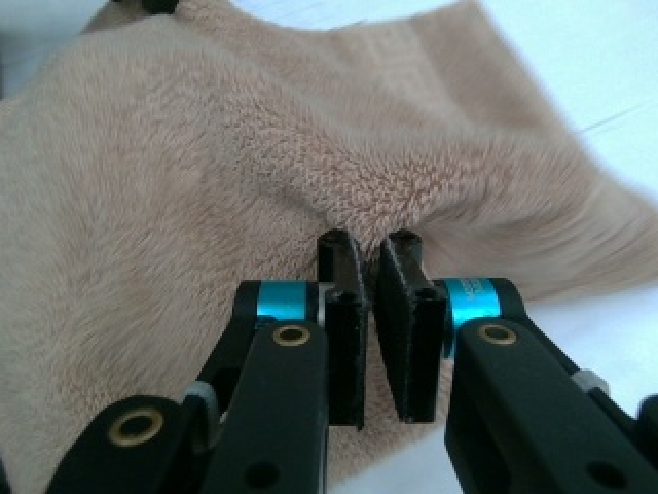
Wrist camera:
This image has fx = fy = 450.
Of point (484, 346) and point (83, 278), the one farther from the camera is point (83, 278).
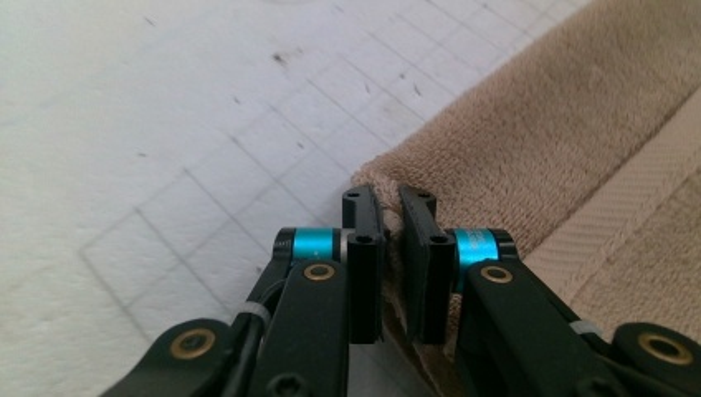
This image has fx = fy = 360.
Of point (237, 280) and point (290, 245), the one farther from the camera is point (237, 280).
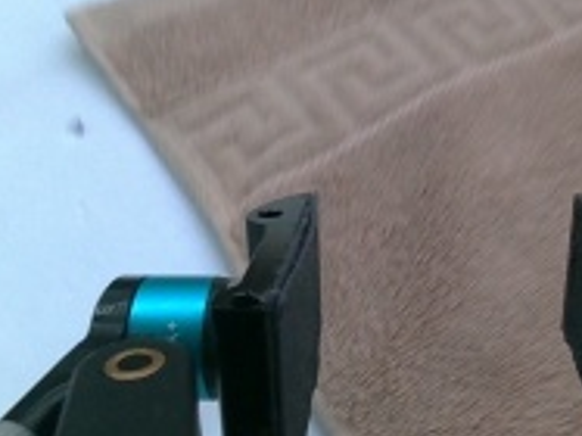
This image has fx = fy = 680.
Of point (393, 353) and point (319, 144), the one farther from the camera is point (319, 144).
